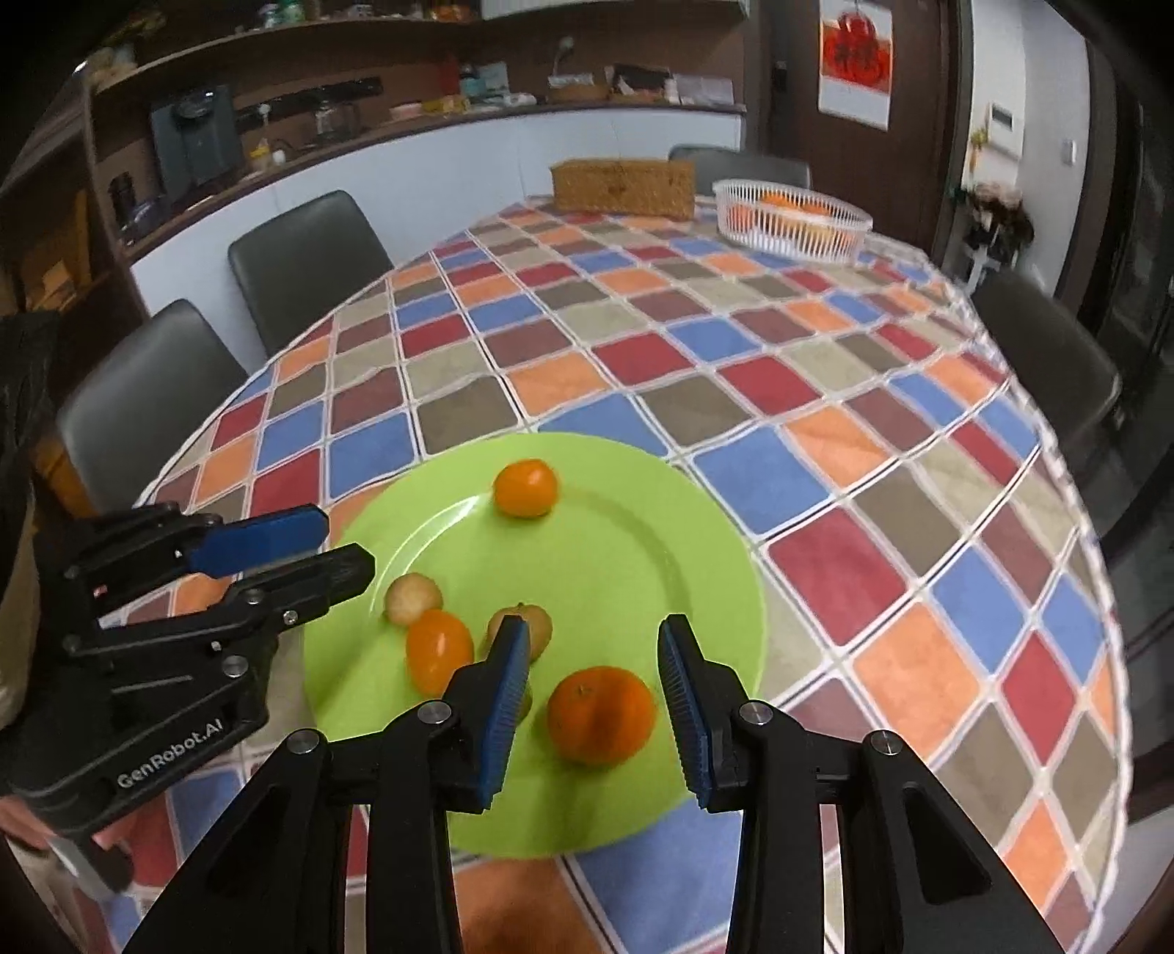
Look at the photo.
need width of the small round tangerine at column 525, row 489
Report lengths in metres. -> 0.035
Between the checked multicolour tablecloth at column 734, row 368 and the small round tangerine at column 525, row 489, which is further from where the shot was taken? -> checked multicolour tablecloth
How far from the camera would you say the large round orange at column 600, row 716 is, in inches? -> 5.8
